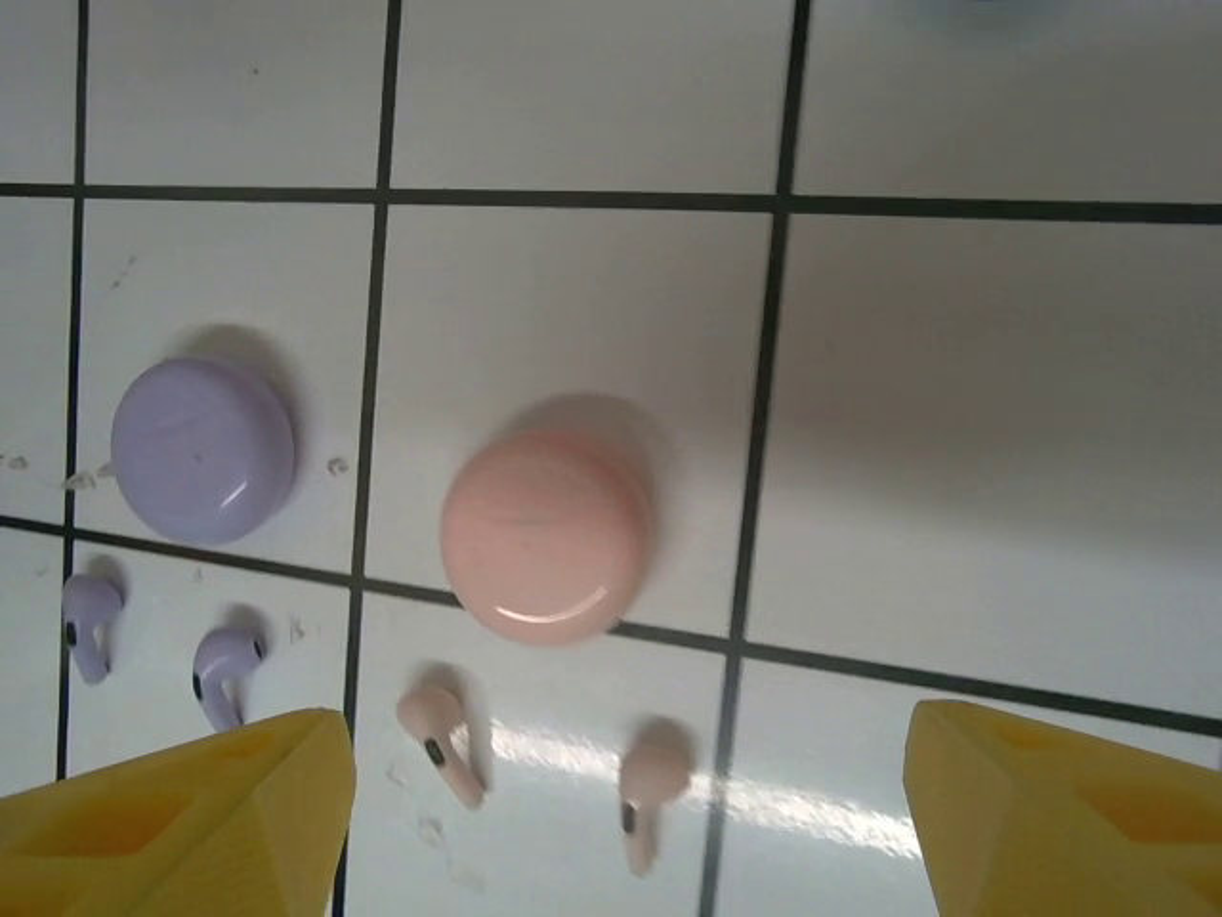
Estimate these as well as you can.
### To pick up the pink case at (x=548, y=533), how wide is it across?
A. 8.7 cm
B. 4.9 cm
B.

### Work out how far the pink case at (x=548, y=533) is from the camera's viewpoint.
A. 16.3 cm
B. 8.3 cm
A.

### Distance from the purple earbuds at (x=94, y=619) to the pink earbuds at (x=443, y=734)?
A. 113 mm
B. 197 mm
A.

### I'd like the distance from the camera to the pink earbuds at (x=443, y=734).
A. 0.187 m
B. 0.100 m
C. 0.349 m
A.

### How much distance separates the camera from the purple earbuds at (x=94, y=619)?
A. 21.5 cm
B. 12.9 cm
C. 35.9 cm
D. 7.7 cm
A.

